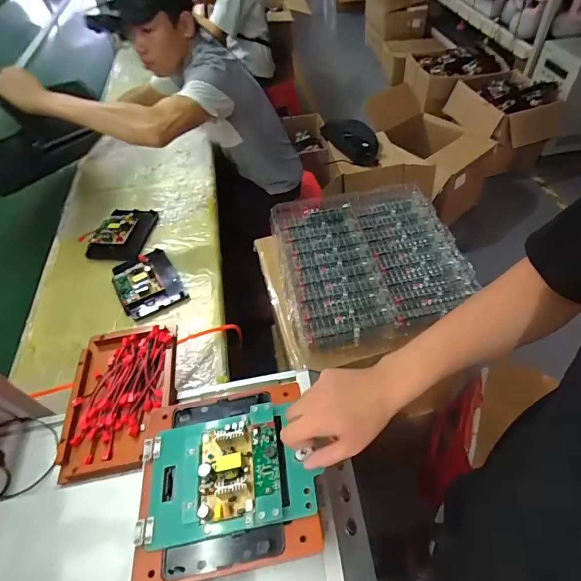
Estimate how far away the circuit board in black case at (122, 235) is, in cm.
102.1
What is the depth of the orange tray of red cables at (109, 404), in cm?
58.7
